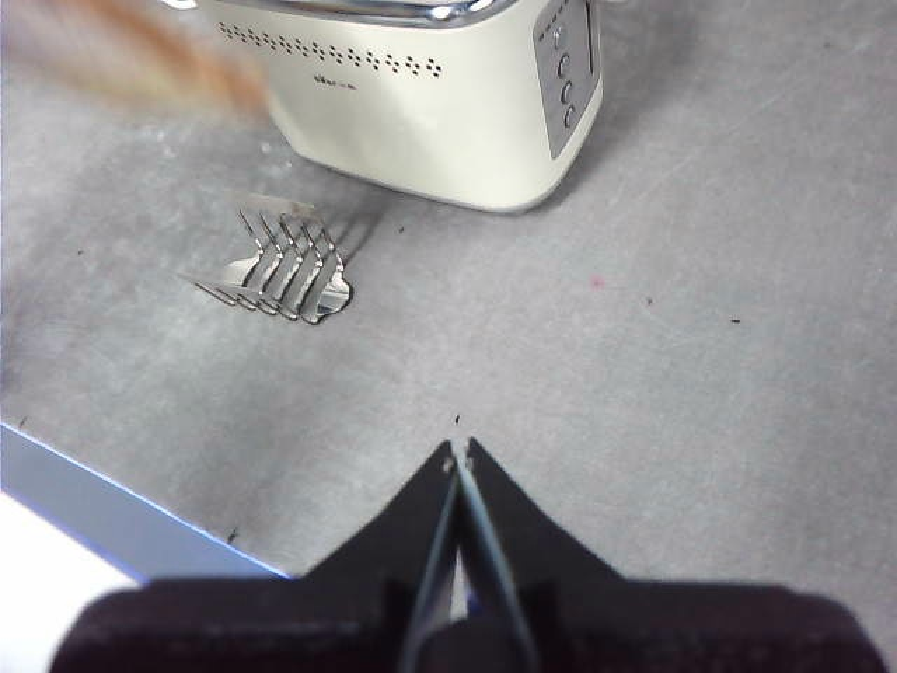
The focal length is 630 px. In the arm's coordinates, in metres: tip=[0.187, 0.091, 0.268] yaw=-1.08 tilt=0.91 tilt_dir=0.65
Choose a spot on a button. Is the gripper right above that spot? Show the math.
Button: pixel (558, 34)
Where the gripper would land: (548, 627)
Gap right in the picture ≈ 0.032 m
Gap up in the picture ≈ 0.298 m
Picture right, in the arm's axes = (cos(yaw), sin(yaw)) = (cos(-1.08), sin(-1.08)) = (0.471, -0.882)
Picture up, in the arm's axes = (-sin(yaw), cos(yaw)) = (0.882, 0.471)
Move = gap right · picture right + gap up · picture up = 0.032 · (0.471, -0.882) + 0.298 · (0.882, 0.471) = (0.278, 0.112) m
Goal = tip + move = (0.187, 0.091) + (0.278, 0.112) = (0.465, 0.203) m
Length of the move = √(0.278² + 0.112²) = 0.300 m
Lined up (within 0.02 m)? 0.300 ≥ 0.02, so no
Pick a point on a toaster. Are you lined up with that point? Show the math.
Toaster: pixel (466, 101)
Where the gripper would land: (548, 627)
Gap right in the picture ≈ -0.024 m
Gap up in the picture ≈ 0.265 m
Picture right, in the arm's axes = (cos(yaw), sin(yaw)) = (cos(-1.08), sin(-1.08)) = (0.471, -0.882)
Picture up, in the arm's axes = (-sin(yaw), cos(yaw)) = (0.882, 0.471)
Move = gap right · picture right + gap up · picture up = -0.024 · (0.471, -0.882) + 0.265 · (0.882, 0.471) = (0.222, 0.146) m
Goal = tip + move = (0.187, 0.091) + (0.222, 0.146) = (0.409, 0.237) m
Length of the move = √(0.222² + 0.146²) = 0.266 m
Lined up (within 0.02 m)? 0.266 ≥ 0.02, so no
